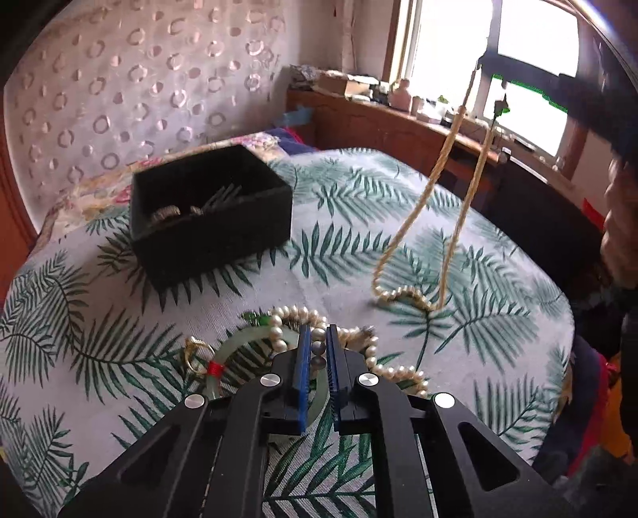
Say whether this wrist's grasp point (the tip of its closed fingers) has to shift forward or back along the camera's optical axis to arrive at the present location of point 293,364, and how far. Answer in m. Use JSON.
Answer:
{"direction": "back", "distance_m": 0.040}

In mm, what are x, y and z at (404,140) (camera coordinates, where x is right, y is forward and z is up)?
(495, 1207, 757)

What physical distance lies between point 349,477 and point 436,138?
4.561 ft

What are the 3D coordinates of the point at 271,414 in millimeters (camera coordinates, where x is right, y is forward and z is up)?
(-15, 67, -45)

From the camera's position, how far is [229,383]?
0.13m

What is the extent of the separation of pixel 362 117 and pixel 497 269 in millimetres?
1500

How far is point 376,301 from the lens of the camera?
18.7 centimetres

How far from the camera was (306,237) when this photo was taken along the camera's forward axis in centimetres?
22.8

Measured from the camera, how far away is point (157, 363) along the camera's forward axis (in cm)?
12.9

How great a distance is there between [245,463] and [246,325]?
0.12 m

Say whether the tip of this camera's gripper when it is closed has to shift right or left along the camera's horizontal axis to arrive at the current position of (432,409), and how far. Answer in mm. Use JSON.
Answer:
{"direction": "right", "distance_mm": 37}

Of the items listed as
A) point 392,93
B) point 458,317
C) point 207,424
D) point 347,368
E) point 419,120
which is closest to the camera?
point 207,424

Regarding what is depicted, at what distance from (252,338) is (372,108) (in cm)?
158.4

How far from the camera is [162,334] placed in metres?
0.14

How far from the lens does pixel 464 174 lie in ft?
3.39

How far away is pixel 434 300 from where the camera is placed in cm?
19.3

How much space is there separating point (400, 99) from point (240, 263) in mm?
1690

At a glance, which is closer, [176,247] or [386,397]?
[386,397]

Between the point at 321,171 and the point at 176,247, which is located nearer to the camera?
the point at 176,247

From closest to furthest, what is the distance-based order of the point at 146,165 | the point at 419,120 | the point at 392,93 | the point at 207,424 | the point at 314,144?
the point at 207,424
the point at 146,165
the point at 419,120
the point at 392,93
the point at 314,144

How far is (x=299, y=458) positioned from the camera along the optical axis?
10.6 cm

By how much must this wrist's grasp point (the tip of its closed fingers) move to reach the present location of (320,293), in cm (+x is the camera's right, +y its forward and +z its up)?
(0.2, 5.6, 1.8)

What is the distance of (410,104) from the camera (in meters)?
1.26

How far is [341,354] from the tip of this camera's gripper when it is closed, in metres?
0.04

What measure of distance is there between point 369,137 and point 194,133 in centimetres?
136.8

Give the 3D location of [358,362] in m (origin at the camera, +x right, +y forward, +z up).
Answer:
(0.016, 0.092, -0.036)

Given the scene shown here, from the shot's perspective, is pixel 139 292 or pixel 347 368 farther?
pixel 139 292
